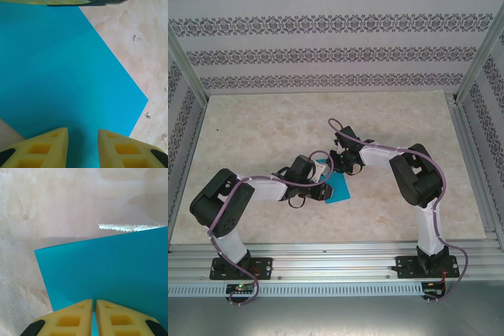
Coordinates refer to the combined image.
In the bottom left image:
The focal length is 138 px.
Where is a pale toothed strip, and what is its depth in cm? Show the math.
Pixel: (130, 227)
Endpoints: (98, 227), (154, 228)
Apparent size = sqrt((154 - 98)^2 + (228 - 227)^2) = 56 px
Physical size: about 3.0 cm
Distance from the camera = focal length * physical size / apparent size = 138 * 3.0 / 56 = 7.4 cm
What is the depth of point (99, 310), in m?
0.075
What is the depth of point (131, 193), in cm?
6.5
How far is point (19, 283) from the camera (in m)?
0.151
